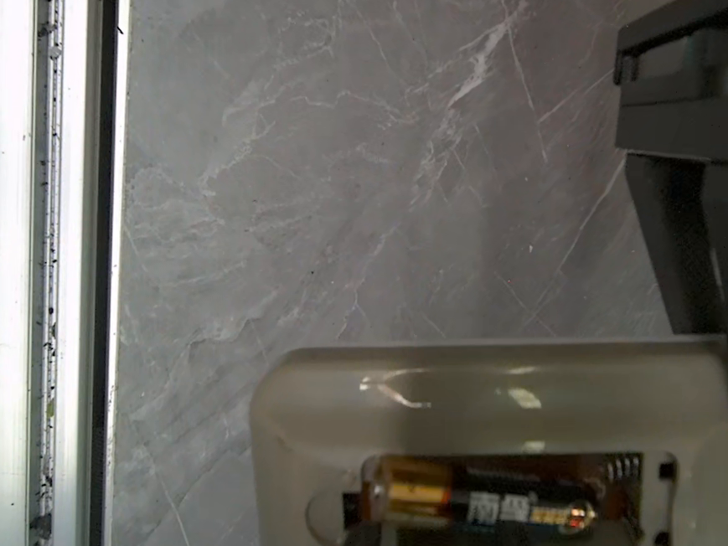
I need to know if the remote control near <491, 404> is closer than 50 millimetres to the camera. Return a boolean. False
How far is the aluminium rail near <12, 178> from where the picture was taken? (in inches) Approximately 9.9 inches
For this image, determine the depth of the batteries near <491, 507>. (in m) Approximately 0.100 metres
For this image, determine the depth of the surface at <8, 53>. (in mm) Approximately 243 millimetres
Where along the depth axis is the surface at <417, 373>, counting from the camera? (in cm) Approximately 10.2 centimetres
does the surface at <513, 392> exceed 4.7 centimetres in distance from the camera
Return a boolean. True
